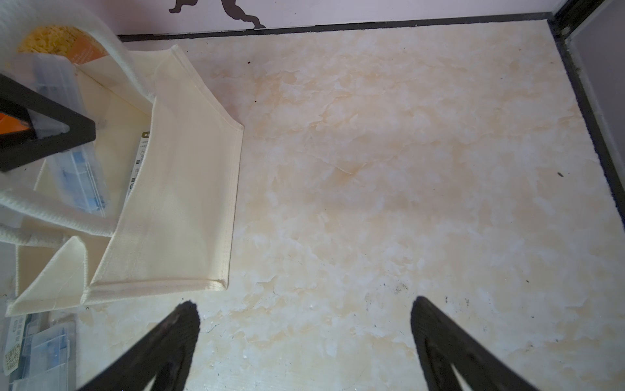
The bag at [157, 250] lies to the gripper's left.
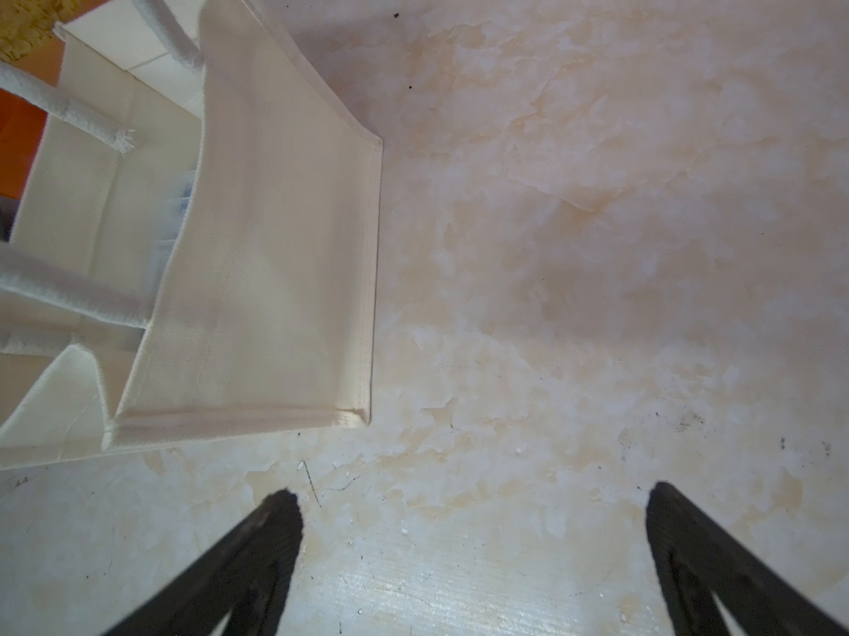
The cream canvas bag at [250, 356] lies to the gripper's left.
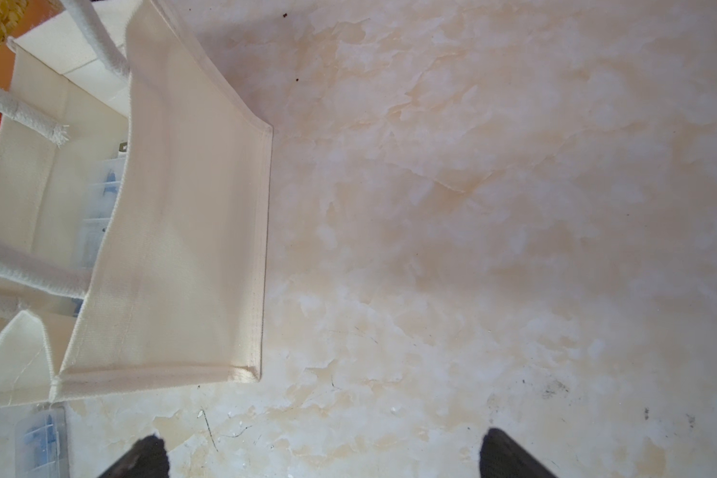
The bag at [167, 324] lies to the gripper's left.
